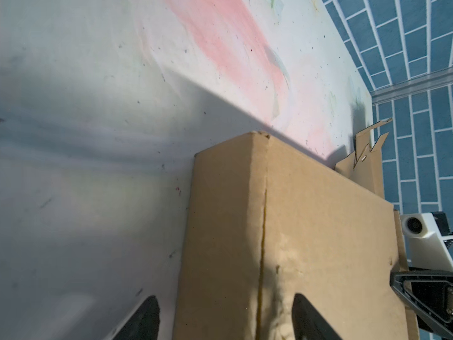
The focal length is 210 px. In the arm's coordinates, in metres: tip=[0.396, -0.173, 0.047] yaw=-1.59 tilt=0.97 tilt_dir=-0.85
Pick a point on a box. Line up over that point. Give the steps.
Box: at (289, 230)
Spot straight below the gripper: (209, 299)
Error right in the picture ≈ 0.037 m
Error up in the picture ≈ 0.029 m
Picture right, in the arm's axes = (cos(yaw), sin(yaw)) = (cos(-1.59), sin(-1.59)) = (-0.019, -1.000)
Picture up, in the arm's axes = (-sin(yaw), cos(yaw)) = (1.000, -0.019)
Move = error right × picture right + error up × picture up = 0.037 × (-0.019, -1.000) + 0.029 × (1.000, -0.019) = (0.028, -0.038) m
Target = tip + move = (0.396, -0.173) + (0.028, -0.038) = (0.424, -0.211) m
Distance to move = √(0.028² + (-0.038)²) = 0.047 m
Lined up already (within 0.02 m)? 0.047 ≥ 0.02, so no
